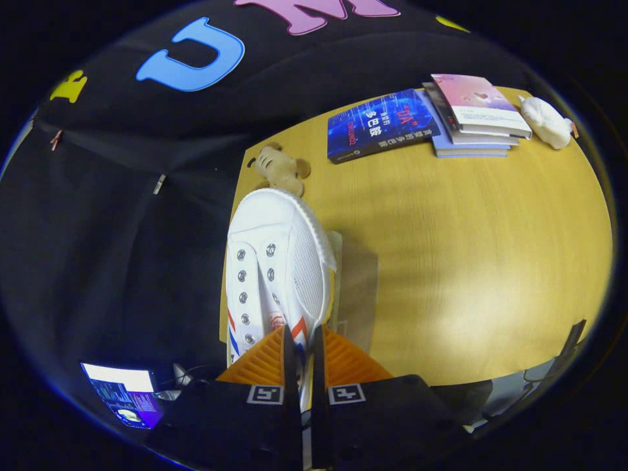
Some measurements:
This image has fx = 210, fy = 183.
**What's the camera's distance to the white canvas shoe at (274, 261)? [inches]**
It's roughly 5.8 in from the lens.

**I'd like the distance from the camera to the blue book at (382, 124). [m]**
Estimated at 0.388 m.

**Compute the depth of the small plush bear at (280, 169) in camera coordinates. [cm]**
The depth is 52.7 cm.

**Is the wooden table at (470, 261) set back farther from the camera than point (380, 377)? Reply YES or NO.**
YES

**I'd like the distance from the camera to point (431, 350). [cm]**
Somewhere near 27.0 cm.

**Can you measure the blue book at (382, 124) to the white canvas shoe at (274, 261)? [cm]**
About 42.0 cm, straight-line.

